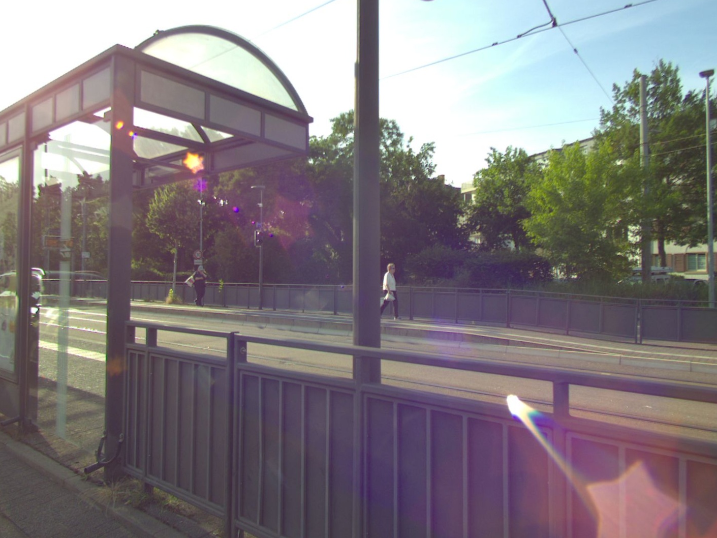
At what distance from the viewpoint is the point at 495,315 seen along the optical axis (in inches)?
543

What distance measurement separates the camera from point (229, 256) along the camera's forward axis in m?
30.8

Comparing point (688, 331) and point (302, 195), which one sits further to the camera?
point (302, 195)

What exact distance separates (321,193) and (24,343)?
79.7ft

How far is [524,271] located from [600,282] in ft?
11.1

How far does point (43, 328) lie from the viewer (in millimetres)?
14123

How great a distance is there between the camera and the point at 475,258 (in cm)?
2828

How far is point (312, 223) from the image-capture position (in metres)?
30.8

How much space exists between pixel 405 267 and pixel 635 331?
1761 centimetres

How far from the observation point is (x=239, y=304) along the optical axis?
19655 mm

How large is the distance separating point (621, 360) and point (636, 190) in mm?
17238

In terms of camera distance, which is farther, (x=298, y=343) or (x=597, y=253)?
(x=597, y=253)

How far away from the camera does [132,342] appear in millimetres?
11182

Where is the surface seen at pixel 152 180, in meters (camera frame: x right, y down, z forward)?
(-2.41, -1.00, 5.69)

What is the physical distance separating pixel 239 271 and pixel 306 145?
27609 mm

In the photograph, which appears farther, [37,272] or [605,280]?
[605,280]

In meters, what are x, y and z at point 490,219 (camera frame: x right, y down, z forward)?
(7.66, -2.84, 30.84)

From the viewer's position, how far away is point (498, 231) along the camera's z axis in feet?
103

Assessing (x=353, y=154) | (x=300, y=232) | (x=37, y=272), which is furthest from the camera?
(x=300, y=232)

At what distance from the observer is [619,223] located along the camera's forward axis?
24098 millimetres

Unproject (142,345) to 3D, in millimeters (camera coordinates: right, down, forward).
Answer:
(-4834, 1663, 10945)

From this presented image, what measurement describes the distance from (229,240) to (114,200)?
29931mm

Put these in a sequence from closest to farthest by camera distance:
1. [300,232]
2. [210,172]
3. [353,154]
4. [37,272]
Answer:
[353,154]
[37,272]
[210,172]
[300,232]
